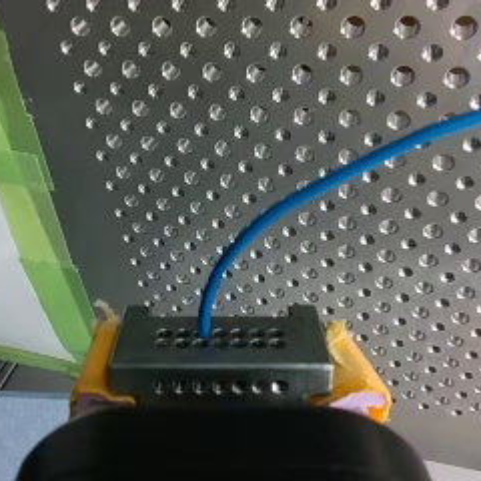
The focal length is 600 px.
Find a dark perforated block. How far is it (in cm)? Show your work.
Position in the image: (223, 355)
Edge pixels: (111, 354), (329, 354)
Size in the image = 329 − 111 = 218 px
Actual size ≈ 4.0 cm
Distance from the camera = focal length × actual size ÷ size in the image = 600 × 4.0 ÷ 218 = 11.0 cm
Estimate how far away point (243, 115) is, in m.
0.28
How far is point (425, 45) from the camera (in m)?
0.23
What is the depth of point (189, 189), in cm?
32.0
